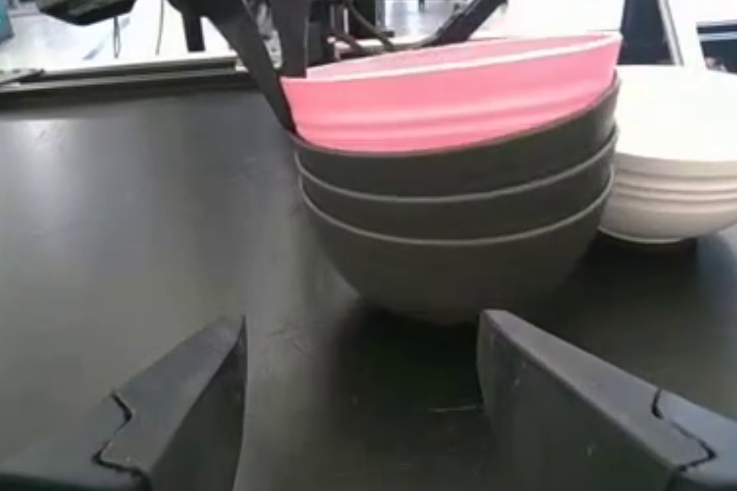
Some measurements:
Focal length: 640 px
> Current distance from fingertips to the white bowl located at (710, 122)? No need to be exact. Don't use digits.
Fifteen inches
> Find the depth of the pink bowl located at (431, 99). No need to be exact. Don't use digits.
Nine inches
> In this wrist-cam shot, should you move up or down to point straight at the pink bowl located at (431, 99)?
Up
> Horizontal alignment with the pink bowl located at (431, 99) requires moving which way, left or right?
Right
